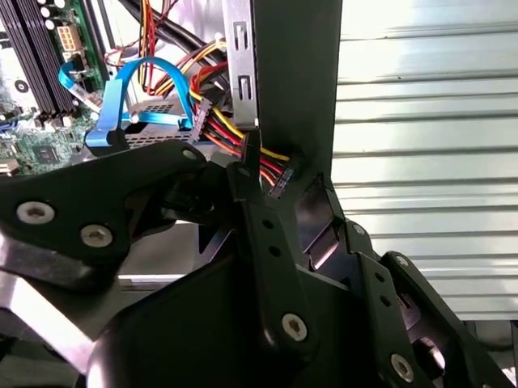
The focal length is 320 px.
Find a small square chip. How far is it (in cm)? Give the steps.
Pixel: (45, 153)
Edges: (35, 154), (57, 154)
Size in the image = 57 - 35 = 22 px
Physical size ≈ 2.4 cm
Depth = focal length * physical size / size in the image = 320 * 2.4 / 22 = 34.9 cm
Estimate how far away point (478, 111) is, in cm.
32.8
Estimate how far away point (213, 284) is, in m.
0.075
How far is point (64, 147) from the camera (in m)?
0.341
